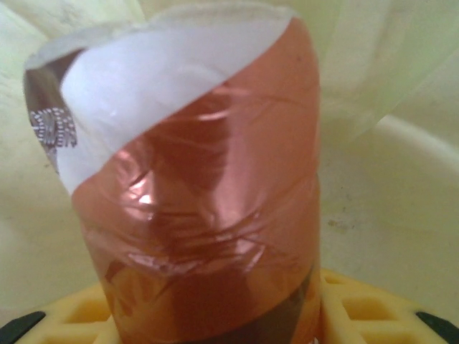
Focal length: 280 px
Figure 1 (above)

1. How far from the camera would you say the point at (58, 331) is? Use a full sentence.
From the look of it, the point at (58, 331) is 5.6 centimeters from the camera.
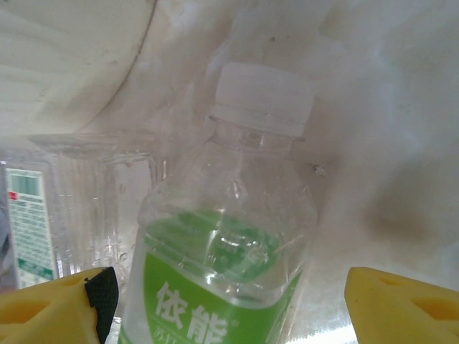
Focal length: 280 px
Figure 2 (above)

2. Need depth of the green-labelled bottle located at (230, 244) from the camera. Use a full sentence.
The range from the camera to the green-labelled bottle located at (230, 244) is 8.3 centimeters.
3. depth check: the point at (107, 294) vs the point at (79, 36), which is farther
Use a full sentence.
Between the point at (107, 294) and the point at (79, 36), the one lying at greater depth is the point at (79, 36).
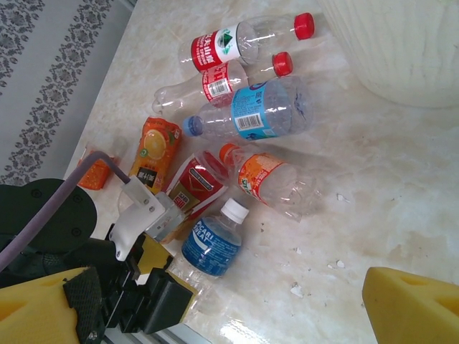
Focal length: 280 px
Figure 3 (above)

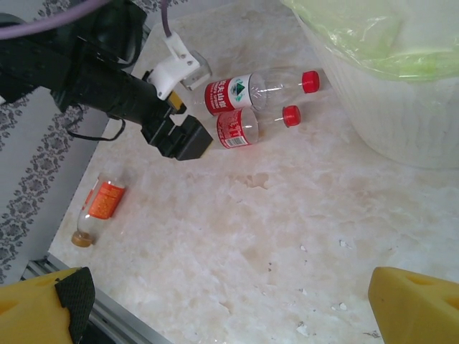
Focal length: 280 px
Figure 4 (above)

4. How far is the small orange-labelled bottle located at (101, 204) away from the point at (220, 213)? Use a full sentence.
The distance from the small orange-labelled bottle located at (101, 204) to the point at (220, 213) is 26.9 centimeters.
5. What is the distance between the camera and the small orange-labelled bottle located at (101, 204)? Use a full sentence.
Looking through the camera, the small orange-labelled bottle located at (101, 204) is about 57.0 centimeters away.
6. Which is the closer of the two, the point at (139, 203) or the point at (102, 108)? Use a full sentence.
Between the point at (139, 203) and the point at (102, 108), the one more in the foreground is the point at (102, 108).
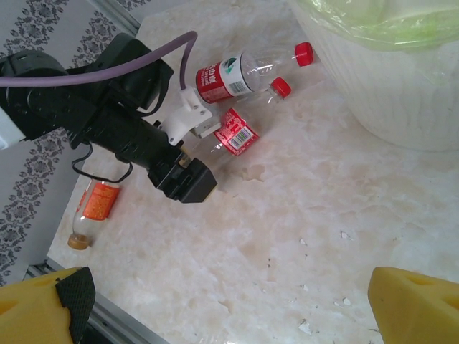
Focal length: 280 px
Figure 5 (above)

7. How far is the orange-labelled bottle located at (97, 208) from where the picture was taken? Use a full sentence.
The range from the camera to the orange-labelled bottle located at (97, 208) is 55.9 centimeters.
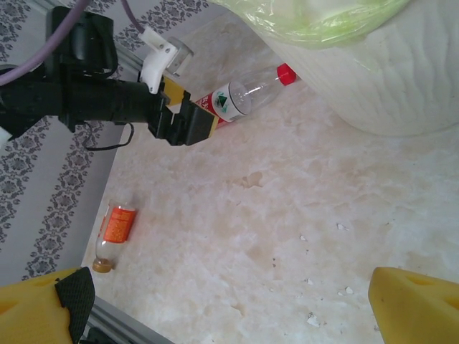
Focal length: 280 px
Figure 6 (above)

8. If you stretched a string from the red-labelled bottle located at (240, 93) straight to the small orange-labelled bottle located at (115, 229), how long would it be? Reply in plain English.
Straight-line distance, the red-labelled bottle located at (240, 93) to the small orange-labelled bottle located at (115, 229): 38.5 centimeters.
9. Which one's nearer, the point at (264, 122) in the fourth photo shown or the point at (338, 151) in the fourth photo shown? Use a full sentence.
The point at (264, 122) in the fourth photo shown and the point at (338, 151) in the fourth photo shown differ in depth, and the closer of them is the point at (338, 151) in the fourth photo shown.
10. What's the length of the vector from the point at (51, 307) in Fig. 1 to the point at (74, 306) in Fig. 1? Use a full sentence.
The straight-line distance between the point at (51, 307) in Fig. 1 and the point at (74, 306) in Fig. 1 is 0.6 centimeters.
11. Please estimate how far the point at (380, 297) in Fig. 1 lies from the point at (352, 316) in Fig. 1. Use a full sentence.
The Euclidean distance from the point at (380, 297) in Fig. 1 to the point at (352, 316) in Fig. 1 measures 0.8 centimeters.
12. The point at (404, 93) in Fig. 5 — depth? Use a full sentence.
The camera is separated from the point at (404, 93) in Fig. 5 by 21.5 centimeters.
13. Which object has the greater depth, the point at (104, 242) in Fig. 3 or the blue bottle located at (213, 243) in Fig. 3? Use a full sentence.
Of the point at (104, 242) in Fig. 3 and the blue bottle located at (213, 243) in Fig. 3, the one farther from the camera is the blue bottle located at (213, 243) in Fig. 3.
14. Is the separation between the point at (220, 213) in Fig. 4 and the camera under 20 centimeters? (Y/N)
N
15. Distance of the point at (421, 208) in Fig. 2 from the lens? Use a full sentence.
The point at (421, 208) in Fig. 2 lies at roughly 10.2 centimeters from the camera.
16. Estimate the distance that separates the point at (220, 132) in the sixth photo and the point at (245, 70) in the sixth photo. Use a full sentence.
The point at (220, 132) in the sixth photo and the point at (245, 70) in the sixth photo are 13.4 centimeters apart.
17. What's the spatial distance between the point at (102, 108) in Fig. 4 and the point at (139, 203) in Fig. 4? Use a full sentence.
A string stretched from the point at (102, 108) in Fig. 4 to the point at (139, 203) in Fig. 4 would measure 29.0 centimeters.
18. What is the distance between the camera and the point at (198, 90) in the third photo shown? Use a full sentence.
The point at (198, 90) in the third photo shown is at a depth of 43.0 centimeters.
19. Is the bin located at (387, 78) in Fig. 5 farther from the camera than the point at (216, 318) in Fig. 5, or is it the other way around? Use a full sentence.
Of the bin located at (387, 78) in Fig. 5 and the point at (216, 318) in Fig. 5, the more distant from the viewpoint is the point at (216, 318) in Fig. 5.
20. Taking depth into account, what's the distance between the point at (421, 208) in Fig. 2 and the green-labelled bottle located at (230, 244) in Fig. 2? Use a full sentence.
In the real scene, the point at (421, 208) in Fig. 2 and the green-labelled bottle located at (230, 244) in Fig. 2 are separated by 7.3 centimeters, point to point.
